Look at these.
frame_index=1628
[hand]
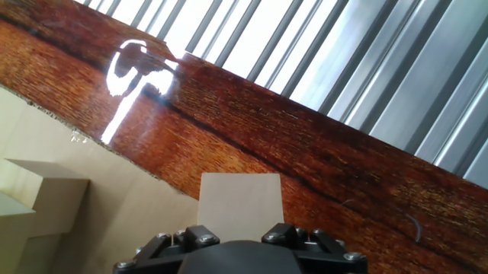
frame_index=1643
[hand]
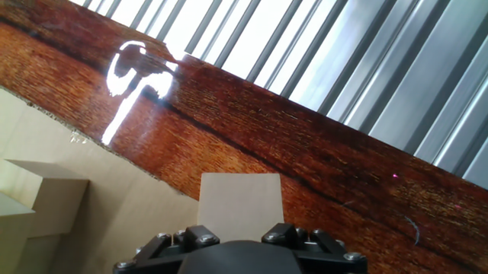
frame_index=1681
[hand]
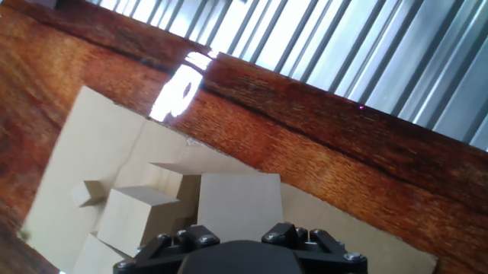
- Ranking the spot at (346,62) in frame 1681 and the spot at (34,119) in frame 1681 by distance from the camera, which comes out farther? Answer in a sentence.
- The more distant is the spot at (34,119) in frame 1681.
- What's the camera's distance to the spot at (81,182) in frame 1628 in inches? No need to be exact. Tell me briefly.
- About 14 inches.
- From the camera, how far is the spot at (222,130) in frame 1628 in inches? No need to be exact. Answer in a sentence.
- That's 14 inches.
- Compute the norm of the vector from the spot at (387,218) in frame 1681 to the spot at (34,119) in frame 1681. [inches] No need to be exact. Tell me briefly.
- Looks like 24 inches.
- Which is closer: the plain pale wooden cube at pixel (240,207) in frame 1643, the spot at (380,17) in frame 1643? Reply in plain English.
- Looks like the plain pale wooden cube at pixel (240,207) in frame 1643.
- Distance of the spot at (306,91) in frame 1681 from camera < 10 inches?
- no
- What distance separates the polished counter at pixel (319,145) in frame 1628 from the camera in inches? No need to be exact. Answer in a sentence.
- I'd estimate 13 inches.
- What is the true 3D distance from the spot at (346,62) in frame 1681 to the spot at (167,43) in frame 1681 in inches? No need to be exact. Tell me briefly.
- ~11 inches
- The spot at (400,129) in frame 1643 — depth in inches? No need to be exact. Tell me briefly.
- 12 inches, roughly.
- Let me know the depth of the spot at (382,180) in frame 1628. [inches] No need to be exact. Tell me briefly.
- Roughly 12 inches.
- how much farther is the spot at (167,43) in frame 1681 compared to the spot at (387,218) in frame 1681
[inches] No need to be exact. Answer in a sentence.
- The spot at (167,43) in frame 1681 sits 6 inches further back.
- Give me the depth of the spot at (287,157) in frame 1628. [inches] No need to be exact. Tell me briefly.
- Around 13 inches.
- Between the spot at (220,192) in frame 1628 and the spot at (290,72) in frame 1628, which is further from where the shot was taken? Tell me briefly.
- The spot at (290,72) in frame 1628.
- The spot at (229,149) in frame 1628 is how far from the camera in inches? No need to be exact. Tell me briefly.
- About 13 inches from the camera.
